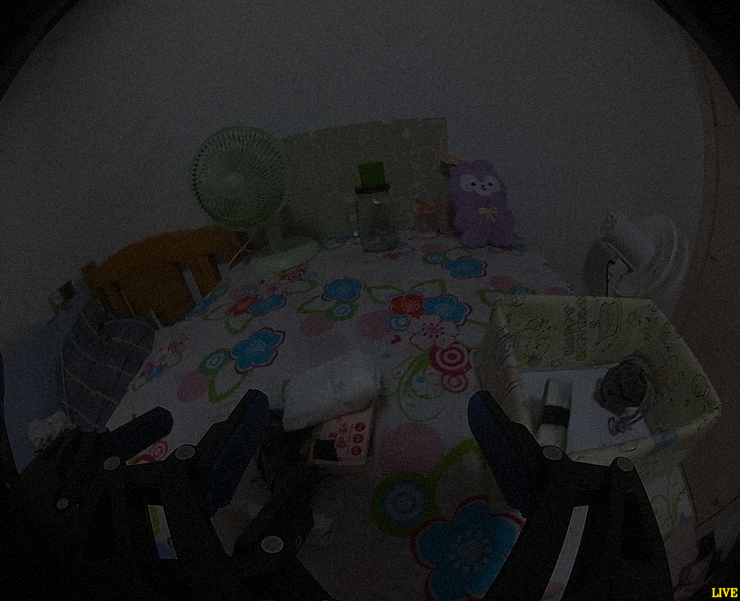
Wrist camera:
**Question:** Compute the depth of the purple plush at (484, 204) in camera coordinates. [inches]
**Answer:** It's 20.6 inches away.

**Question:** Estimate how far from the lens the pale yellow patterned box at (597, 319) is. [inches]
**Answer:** The pale yellow patterned box at (597, 319) sits about 8.1 inches away.

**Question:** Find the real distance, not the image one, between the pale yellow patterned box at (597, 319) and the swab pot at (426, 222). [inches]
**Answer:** Roughly 18.2 inches.

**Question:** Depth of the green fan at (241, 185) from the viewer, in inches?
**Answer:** The green fan at (241, 185) sits about 17.4 inches away.

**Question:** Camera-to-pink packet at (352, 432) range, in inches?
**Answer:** The pink packet at (352, 432) sits about 8.4 inches away.

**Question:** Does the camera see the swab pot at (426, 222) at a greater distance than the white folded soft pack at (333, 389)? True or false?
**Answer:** true

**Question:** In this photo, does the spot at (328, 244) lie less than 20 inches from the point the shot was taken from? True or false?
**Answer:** false

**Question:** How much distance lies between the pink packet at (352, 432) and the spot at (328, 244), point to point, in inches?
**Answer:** I get 21.5 inches.

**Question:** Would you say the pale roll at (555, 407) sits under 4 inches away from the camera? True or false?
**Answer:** false

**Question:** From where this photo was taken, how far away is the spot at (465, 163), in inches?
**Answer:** The spot at (465, 163) sits about 22.3 inches away.

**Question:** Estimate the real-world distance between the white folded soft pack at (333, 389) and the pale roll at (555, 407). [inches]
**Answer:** Estimated: 6.7 inches.

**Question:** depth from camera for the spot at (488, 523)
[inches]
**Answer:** It's roughly 6.2 inches from the lens.

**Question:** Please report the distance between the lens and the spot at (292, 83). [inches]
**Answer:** I'd say 19.5 inches.

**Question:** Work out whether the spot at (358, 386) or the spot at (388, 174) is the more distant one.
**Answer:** The spot at (388, 174) is further away.

